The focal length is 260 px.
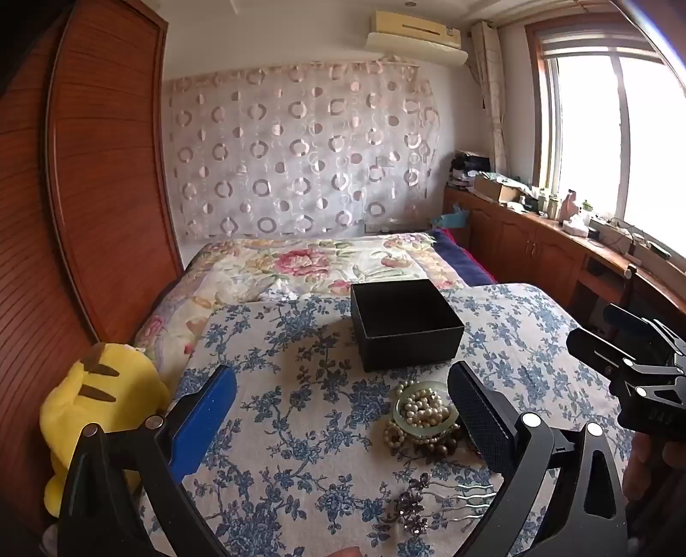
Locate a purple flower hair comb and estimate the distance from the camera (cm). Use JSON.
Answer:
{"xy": [433, 502], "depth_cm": 17.0}

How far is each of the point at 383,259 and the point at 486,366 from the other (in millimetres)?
1034

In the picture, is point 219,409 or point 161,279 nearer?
point 219,409

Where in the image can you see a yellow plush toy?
(93, 410)

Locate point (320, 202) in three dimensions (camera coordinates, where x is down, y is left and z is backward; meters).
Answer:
(-0.739, 0.185, -2.104)

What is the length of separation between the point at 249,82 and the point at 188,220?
1.28 meters

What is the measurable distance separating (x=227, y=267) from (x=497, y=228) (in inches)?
67.70

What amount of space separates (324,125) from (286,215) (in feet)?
2.67

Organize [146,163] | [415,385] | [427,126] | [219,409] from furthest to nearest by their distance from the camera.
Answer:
1. [427,126]
2. [146,163]
3. [415,385]
4. [219,409]

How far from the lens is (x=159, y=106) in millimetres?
796

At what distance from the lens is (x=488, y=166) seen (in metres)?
1.85

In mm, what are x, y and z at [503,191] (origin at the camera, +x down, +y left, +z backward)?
(-703, -1128, -1500)

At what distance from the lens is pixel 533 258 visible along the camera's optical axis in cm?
128.6

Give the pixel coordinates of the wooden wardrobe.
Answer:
(64, 192)

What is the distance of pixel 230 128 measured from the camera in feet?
5.43

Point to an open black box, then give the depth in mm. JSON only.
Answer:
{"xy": [404, 323], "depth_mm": 406}

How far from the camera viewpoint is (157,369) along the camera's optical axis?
0.56m

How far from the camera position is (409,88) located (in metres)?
1.68

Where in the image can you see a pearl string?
[424, 408]

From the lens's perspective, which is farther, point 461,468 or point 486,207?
point 486,207

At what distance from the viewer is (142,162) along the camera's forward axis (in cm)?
79.5

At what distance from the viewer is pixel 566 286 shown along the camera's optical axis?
1.05m
